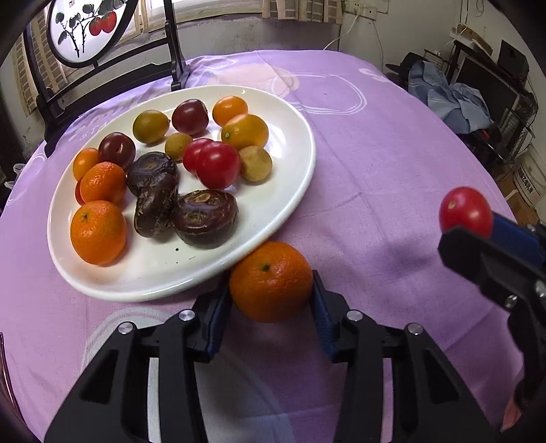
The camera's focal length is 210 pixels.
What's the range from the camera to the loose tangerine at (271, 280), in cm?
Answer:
9.3 cm
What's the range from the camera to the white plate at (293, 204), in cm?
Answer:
11.2 cm
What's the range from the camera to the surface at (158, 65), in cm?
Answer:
26.8 cm
